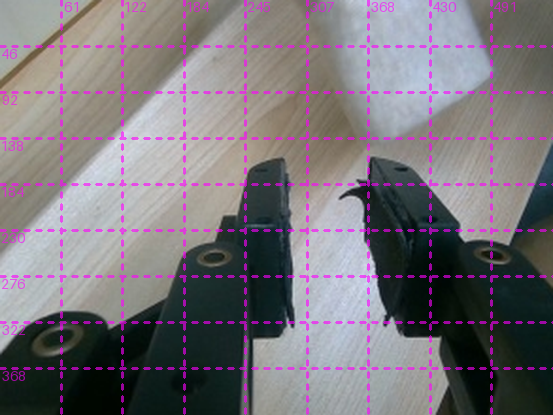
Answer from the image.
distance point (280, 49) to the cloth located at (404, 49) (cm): 8.0
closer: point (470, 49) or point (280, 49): point (470, 49)
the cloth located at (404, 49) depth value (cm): 12.5
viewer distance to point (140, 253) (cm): 15.6
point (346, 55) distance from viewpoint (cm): 12.5
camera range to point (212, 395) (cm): 4.8
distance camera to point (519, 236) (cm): 24.4
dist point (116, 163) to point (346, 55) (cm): 9.7
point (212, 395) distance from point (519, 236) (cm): 25.2
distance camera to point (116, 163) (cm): 16.3
